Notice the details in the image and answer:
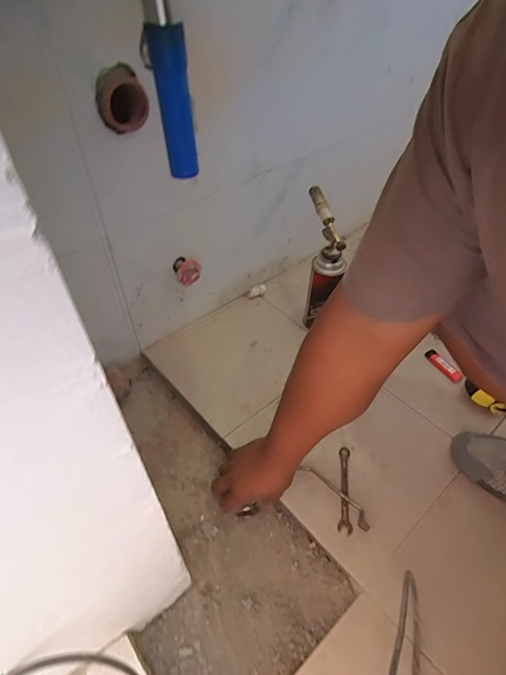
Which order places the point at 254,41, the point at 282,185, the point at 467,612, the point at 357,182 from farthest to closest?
1. the point at 357,182
2. the point at 282,185
3. the point at 254,41
4. the point at 467,612

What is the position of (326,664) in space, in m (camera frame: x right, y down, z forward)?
(0.088, 0.392, 0.494)

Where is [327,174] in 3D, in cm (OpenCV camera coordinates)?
(16.9, -37.0, 93.6)

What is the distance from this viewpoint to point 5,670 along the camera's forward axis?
1.191ft

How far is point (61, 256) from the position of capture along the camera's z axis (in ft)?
1.928

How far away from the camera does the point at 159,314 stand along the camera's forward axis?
0.816 meters

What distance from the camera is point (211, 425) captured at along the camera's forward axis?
725mm

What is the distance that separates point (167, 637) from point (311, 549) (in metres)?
0.225

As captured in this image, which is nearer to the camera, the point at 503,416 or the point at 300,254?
the point at 503,416

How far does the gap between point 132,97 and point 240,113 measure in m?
0.179

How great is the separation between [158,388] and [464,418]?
1.888ft

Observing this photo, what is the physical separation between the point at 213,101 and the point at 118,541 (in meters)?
0.569

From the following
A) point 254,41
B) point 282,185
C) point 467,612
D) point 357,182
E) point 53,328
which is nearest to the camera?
point 53,328

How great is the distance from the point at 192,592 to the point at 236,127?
0.710 metres

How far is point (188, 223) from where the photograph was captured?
72.3 cm

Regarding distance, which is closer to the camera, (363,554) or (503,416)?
(363,554)

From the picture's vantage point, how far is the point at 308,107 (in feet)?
2.632

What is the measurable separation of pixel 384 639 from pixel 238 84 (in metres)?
0.789

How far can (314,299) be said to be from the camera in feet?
2.726

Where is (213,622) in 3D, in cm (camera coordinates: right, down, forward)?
(-5.3, 37.8, 54.7)

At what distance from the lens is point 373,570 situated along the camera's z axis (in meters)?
0.567

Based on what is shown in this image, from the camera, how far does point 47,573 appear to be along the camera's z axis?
324 mm

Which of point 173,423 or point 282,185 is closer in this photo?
point 173,423
